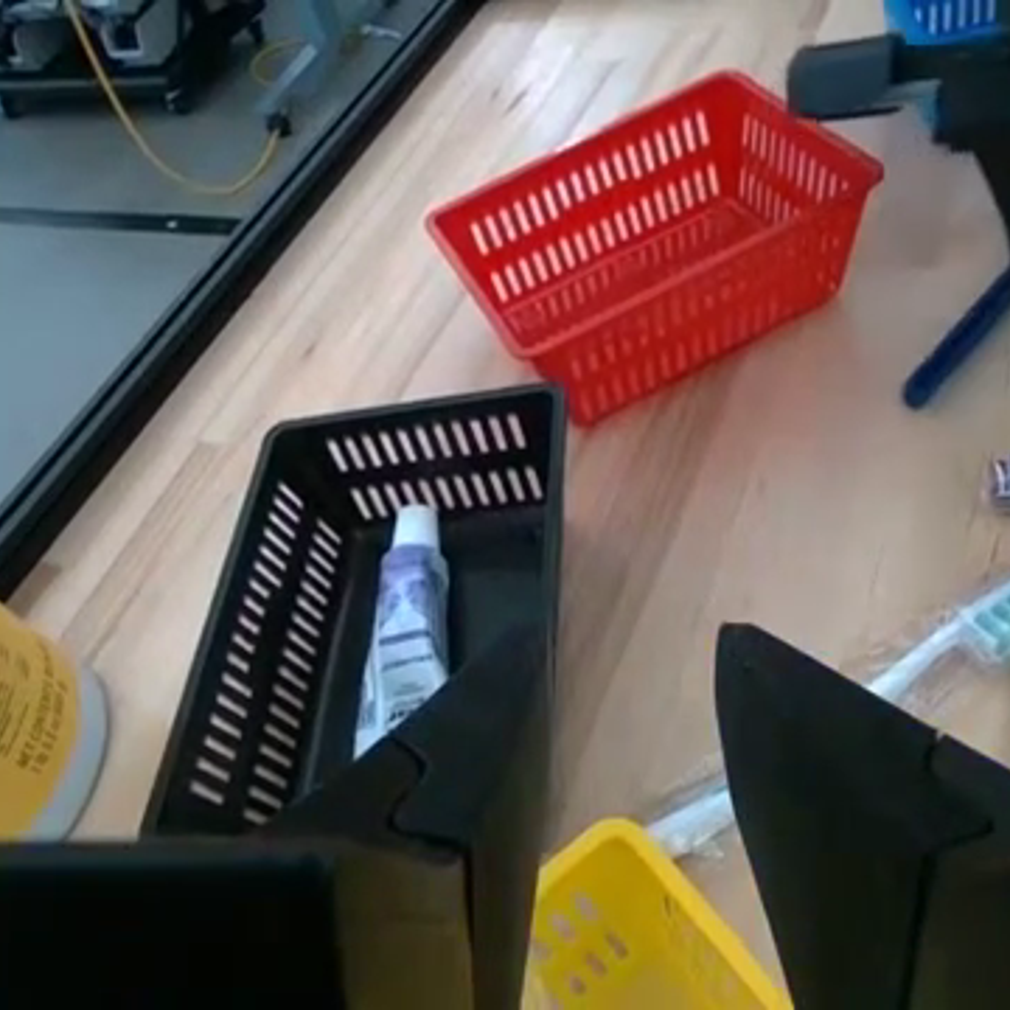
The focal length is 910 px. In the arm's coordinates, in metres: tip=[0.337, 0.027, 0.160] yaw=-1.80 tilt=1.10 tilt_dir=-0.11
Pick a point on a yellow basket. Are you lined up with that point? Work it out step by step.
Yellow basket: pixel (638, 949)
Spot straight below the gripper: (720, 948)
Error right in the picture ≈ -0.021 m
Error up in the picture ≈ 0.011 m
Picture right, in the arm's axes = (cos(yaw), sin(yaw)) = (cos(-1.80), sin(-1.80)) = (-0.227, -0.974)
Picture up, in the arm's axes = (-sin(yaw), cos(yaw)) = (0.974, -0.227)
Move = error right × picture right + error up × picture up = -0.021 × (-0.227, -0.974) + 0.011 × (0.974, -0.227) = (0.015, 0.018) m
New position = tip + move = (0.337, 0.027) + (0.015, 0.018) = (0.352, 0.045) m
Length of the move = √(0.015² + 0.018²) = 0.023 m
Lined up (within 0.02 m)? 0.023 ≥ 0.02, so no
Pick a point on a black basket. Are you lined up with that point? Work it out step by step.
Black basket: pixel (464, 453)
Spot straight below the gripper: (720, 948)
Error right in the picture ≈ -0.072 m
Error up in the picture ≈ 0.177 m
Picture right, in the arm's axes = (cos(yaw), sin(yaw)) = (cos(-1.80), sin(-1.80)) = (-0.227, -0.974)
Picture up, in the arm's axes = (-sin(yaw), cos(yaw)) = (0.974, -0.227)
Move = error right × picture right + error up × picture up = -0.072 × (-0.227, -0.974) + 0.177 × (0.974, -0.227) = (0.189, 0.030) m
New position = tip + move = (0.337, 0.027) + (0.189, 0.030) = (0.526, 0.057) m
Length of the move = √(0.189² + 0.030²) = 0.191 m
Lined up (within 0.02 m)? 0.191 ≥ 0.02, so no
